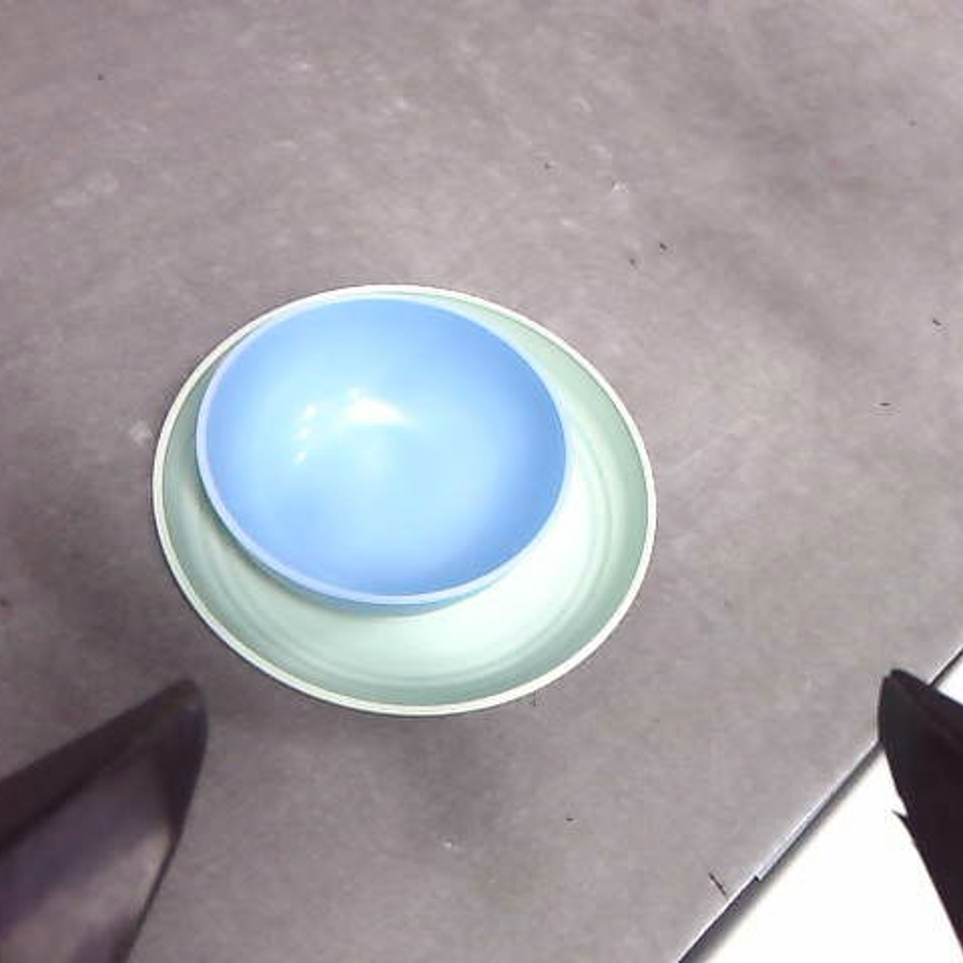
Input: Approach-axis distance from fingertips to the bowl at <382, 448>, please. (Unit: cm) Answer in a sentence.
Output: Along where the gripper points, the separation between its tips and the bowl at <382, 448> is 27.5 centimeters.
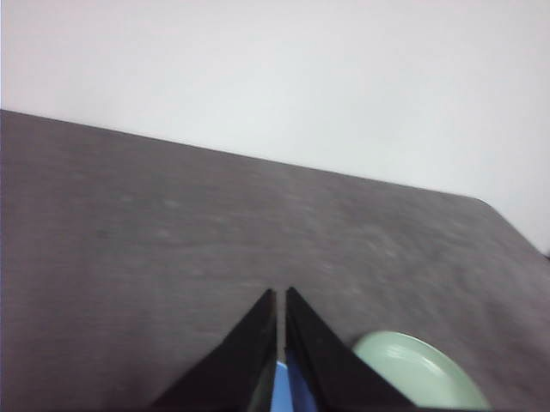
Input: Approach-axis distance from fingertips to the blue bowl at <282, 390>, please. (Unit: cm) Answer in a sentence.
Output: Along where the gripper points, the separation between its tips and the blue bowl at <282, 390> is 19.3 centimeters.
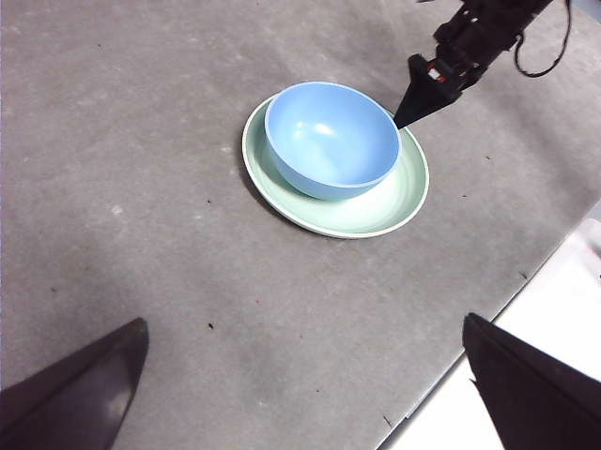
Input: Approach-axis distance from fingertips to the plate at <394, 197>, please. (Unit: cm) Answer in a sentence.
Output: Along where the gripper points, the separation between its tips and the plate at <394, 197> is 34.0 centimeters.
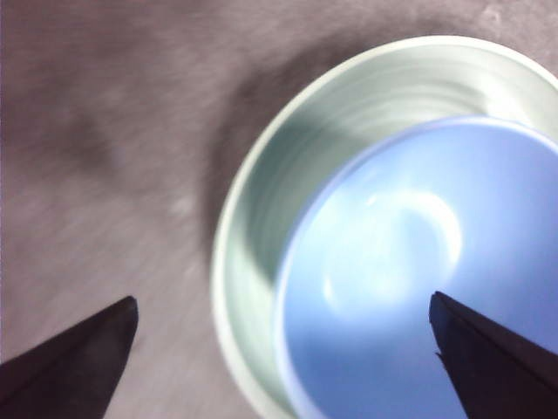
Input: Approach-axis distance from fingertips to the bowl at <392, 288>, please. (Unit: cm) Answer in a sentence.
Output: Along where the gripper points, the separation between its tips and the bowl at <392, 288> is 6.7 centimeters.
